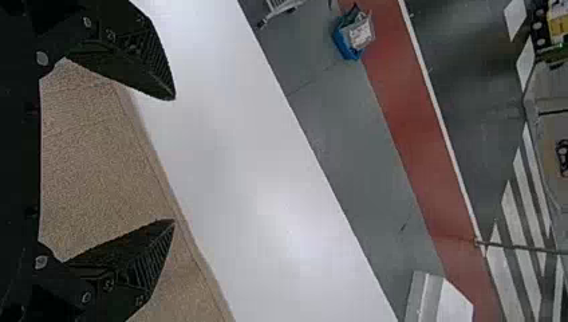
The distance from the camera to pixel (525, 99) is 507.7 centimeters.
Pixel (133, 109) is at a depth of 26.5 centimeters.
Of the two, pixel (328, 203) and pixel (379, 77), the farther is pixel (379, 77).
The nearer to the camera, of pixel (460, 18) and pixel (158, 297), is pixel (158, 297).
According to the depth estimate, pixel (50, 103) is 22.6 centimeters from the camera.
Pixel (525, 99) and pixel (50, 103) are 666.7 centimeters apart.
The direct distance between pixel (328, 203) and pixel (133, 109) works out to 27.7 centimeters.
